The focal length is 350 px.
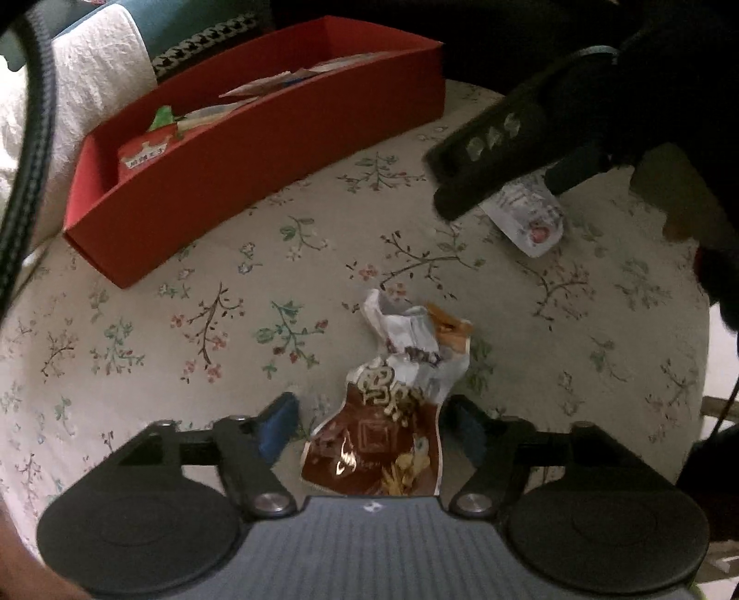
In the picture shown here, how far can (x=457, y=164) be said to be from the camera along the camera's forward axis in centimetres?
11.2

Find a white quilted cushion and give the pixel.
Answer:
(92, 69)

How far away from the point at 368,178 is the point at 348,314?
10.3 centimetres

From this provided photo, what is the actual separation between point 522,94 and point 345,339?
138 mm

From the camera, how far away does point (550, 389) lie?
163 millimetres

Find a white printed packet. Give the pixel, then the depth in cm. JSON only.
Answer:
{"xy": [531, 222], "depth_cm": 18.7}

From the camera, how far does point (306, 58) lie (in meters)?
0.30

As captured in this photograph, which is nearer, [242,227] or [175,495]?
[175,495]

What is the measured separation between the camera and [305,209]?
216 millimetres

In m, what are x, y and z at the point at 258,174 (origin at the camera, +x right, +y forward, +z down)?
(-0.077, 0.206, -0.096)

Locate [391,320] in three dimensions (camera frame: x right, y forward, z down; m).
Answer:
(0.008, 0.149, 0.001)

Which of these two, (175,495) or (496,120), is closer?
(175,495)

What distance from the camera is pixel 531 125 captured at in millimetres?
92

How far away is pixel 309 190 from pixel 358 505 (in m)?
0.21

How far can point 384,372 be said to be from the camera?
0.460 ft

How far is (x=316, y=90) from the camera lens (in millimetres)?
179

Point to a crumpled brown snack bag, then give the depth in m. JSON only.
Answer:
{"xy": [383, 415], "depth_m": 0.130}

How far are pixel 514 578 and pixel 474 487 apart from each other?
26 millimetres

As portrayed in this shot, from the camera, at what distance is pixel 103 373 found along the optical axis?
174mm

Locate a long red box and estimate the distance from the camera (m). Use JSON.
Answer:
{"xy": [230, 175], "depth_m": 0.194}

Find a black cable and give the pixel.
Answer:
[27, 161]

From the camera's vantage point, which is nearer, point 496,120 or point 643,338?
point 496,120

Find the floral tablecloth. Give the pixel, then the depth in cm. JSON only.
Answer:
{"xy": [184, 323], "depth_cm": 18.5}
